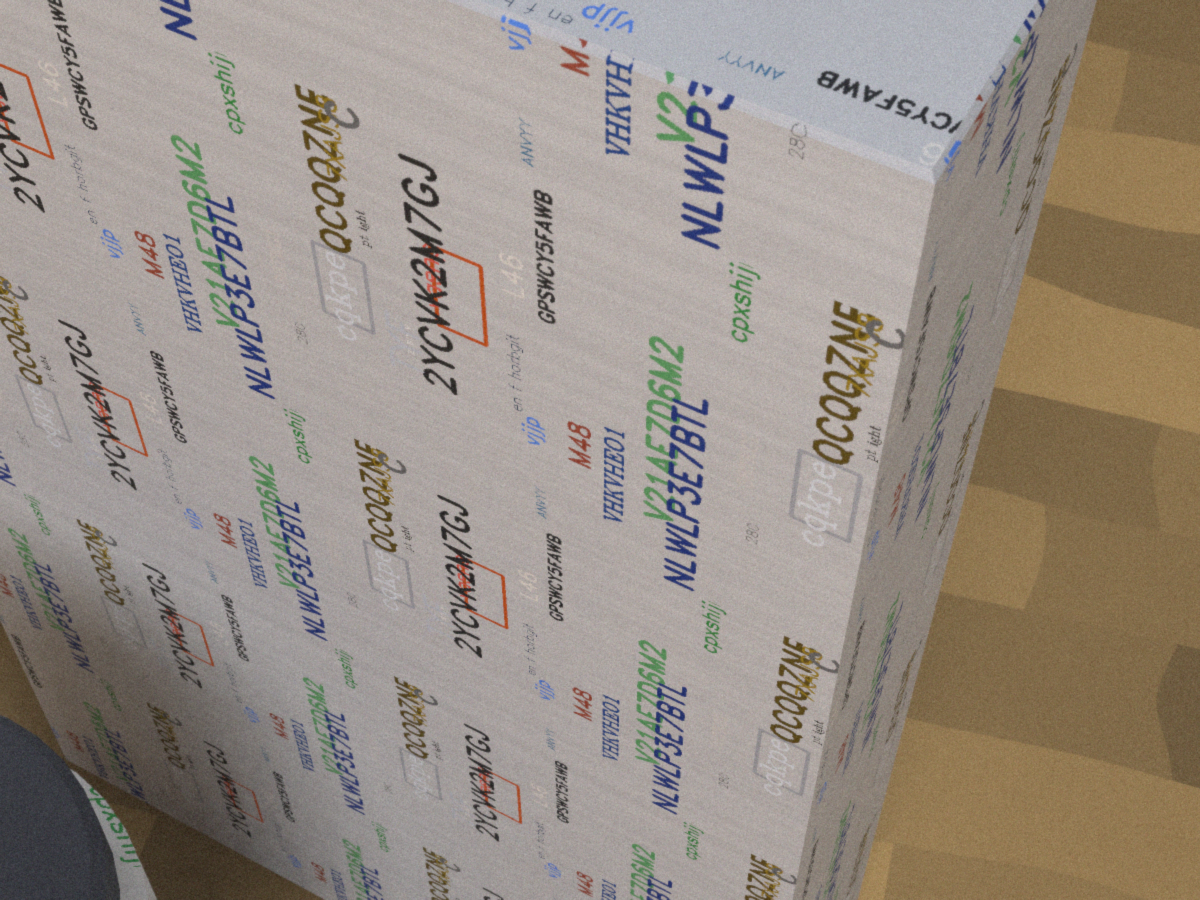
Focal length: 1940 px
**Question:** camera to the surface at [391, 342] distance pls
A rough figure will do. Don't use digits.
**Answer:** twenty-five centimetres

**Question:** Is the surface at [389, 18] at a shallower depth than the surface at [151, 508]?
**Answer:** yes

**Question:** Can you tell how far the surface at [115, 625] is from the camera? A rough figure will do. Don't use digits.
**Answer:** thirty-eight centimetres

